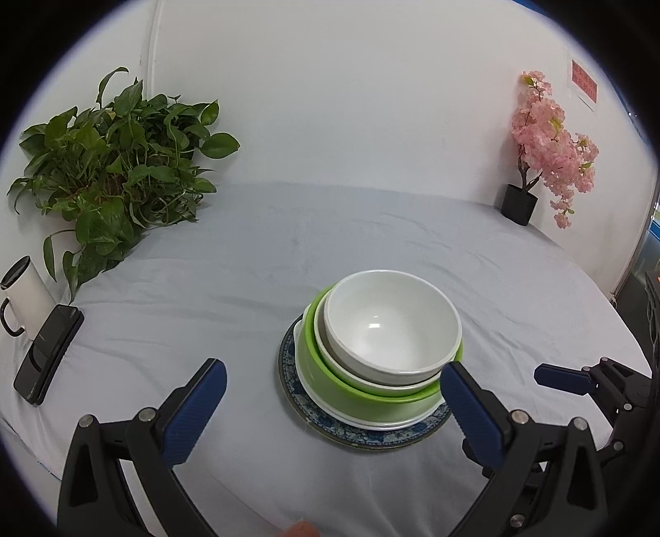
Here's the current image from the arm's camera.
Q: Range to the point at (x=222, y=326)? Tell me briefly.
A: That's 9.9in.
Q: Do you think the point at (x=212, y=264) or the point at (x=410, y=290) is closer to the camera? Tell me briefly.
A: Going with the point at (x=410, y=290).
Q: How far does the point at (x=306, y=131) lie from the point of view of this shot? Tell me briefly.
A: The point at (x=306, y=131) sits about 23.7in away.
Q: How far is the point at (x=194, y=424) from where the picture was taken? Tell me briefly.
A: Depth: 2.8in.
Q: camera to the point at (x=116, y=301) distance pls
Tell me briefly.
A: I'd estimate 10.0in.
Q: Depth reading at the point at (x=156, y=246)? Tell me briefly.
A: Close to 14.5in.
